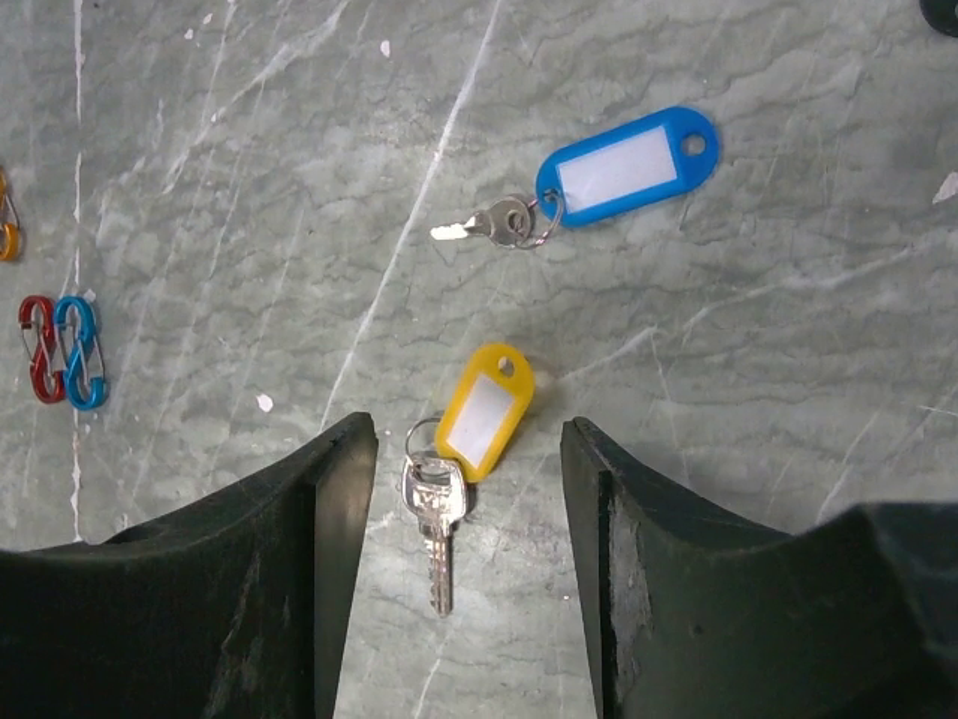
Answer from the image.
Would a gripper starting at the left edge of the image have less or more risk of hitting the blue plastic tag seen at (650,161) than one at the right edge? less
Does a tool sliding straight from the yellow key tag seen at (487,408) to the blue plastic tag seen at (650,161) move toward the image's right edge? yes
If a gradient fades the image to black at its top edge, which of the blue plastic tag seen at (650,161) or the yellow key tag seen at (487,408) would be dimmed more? the blue plastic tag
